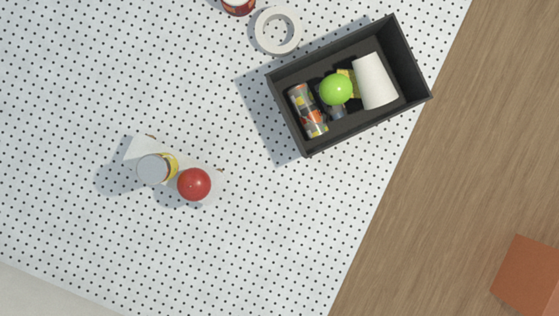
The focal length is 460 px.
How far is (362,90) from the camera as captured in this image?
3.286 ft

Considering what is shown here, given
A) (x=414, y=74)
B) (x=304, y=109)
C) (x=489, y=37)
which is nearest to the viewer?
(x=414, y=74)

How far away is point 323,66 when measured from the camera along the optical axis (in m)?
1.13

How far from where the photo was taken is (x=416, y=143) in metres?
2.07

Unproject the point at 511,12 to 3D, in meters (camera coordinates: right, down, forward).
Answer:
(1.039, -0.652, 2.051)

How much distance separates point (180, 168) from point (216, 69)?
261 millimetres

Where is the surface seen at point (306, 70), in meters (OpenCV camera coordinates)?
(0.068, -0.218, 1.131)

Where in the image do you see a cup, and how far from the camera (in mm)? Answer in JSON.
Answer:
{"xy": [373, 81], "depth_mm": 980}

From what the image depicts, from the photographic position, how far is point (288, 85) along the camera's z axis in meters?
1.13

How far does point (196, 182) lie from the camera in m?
1.01

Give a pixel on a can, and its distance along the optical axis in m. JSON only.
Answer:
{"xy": [307, 110], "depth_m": 1.082}

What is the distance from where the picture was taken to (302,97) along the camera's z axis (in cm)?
108.1

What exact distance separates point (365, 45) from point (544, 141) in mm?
1381

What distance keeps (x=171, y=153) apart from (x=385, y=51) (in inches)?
22.44

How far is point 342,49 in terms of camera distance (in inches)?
43.73

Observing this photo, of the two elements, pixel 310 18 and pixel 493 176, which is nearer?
pixel 310 18

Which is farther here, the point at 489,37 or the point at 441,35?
the point at 489,37

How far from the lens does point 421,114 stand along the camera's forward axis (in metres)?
2.07

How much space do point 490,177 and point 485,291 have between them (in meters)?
0.52
